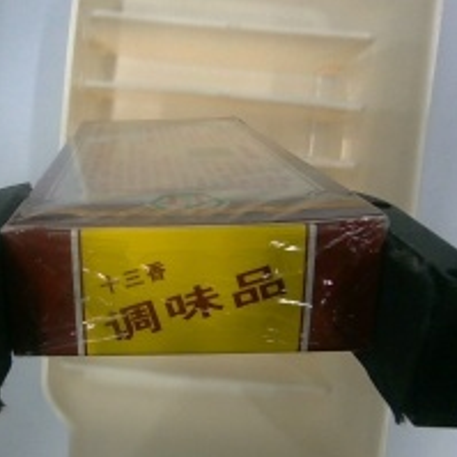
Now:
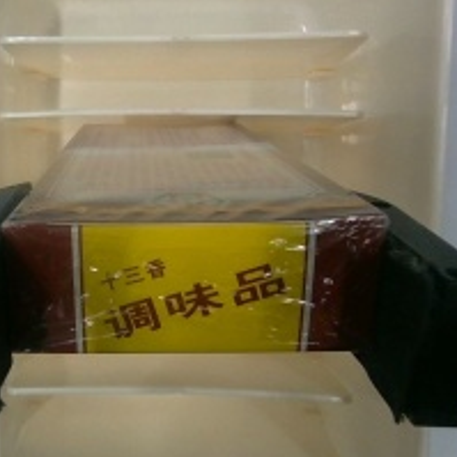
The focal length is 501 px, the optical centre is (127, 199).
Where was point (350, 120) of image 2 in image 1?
[352, 114]
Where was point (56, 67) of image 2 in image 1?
[115, 45]
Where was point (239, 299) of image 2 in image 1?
moved
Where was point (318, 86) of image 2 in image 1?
[328, 82]
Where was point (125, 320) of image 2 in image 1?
moved
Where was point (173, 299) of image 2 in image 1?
moved
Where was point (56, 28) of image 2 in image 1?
[119, 14]
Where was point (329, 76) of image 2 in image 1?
[338, 75]
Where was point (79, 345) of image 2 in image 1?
on the gripper
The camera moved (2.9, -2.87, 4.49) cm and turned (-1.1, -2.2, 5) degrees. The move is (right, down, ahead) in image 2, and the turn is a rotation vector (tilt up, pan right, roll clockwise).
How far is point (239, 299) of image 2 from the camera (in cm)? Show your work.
Match in image 1: it moved, so can't triangulate
Estimated depth ≈ 7.9 cm
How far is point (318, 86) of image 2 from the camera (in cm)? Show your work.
Match in image 1: (328, 82)
Lens distortion: small
Corrected for the turn = (328, 82) rotated by (1.1, 2.2, -5) degrees = (340, 52)
Disparity in y = 52 − 86 = -34 px
Pixels from centre = 52 − 199 = -147 px
Depth = (focal length × move down − pixels from centre × move ahead) / disparity = (501 × (-2.87) − (-147) × 4.49) / (-34) = (-1437.87 − (-660.03)) / (-34) = -777.84 / (-34) = 22.9 cm
